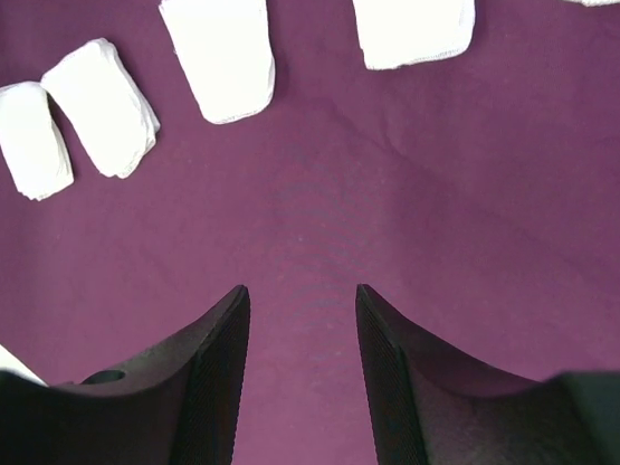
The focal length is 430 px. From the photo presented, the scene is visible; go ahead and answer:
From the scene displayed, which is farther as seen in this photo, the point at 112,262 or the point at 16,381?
the point at 112,262

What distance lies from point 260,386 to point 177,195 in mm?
132

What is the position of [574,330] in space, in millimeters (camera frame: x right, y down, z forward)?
(128, 47, 207)

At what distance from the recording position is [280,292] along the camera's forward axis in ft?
0.840

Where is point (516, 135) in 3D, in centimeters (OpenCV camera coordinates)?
(9.4, -4.4, 19.6)

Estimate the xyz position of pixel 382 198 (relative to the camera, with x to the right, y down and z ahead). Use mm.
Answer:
(37, -17, 223)

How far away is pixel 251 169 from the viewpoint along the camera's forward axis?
0.798 feet

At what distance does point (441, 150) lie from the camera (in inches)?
8.19

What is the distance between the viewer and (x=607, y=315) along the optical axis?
0.660 feet

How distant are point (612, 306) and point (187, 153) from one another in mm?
234

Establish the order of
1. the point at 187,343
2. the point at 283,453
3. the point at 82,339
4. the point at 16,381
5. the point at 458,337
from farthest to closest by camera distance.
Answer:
the point at 82,339, the point at 283,453, the point at 458,337, the point at 187,343, the point at 16,381

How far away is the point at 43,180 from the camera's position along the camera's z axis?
28.4 centimetres

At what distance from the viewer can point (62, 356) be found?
13.16 inches

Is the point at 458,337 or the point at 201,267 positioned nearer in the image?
the point at 458,337

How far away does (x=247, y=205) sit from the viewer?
0.250 meters

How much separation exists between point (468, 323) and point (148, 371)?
0.186 m

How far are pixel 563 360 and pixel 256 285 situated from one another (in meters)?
0.168

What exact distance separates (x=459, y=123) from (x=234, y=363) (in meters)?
0.152

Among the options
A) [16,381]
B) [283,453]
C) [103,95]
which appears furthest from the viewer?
[283,453]

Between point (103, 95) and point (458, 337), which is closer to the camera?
point (458, 337)

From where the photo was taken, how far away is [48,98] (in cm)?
27.6

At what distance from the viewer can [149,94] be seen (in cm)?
25.3

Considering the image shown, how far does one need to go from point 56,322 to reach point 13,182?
10.9 cm
